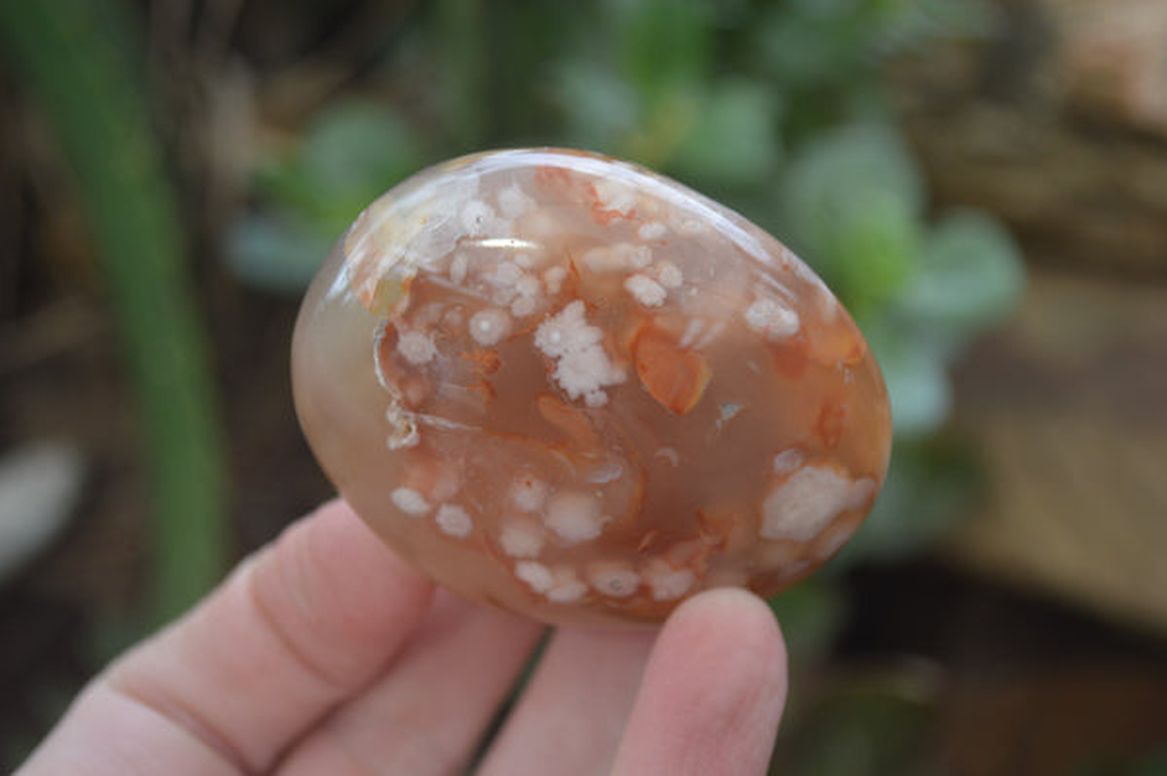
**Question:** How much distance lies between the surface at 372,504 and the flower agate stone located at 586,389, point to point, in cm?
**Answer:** 3cm

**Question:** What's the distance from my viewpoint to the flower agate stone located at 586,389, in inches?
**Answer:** 7in

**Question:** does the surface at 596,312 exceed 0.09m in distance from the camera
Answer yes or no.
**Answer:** yes

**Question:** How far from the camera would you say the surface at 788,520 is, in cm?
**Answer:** 17cm

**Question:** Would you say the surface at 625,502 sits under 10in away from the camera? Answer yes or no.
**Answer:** yes

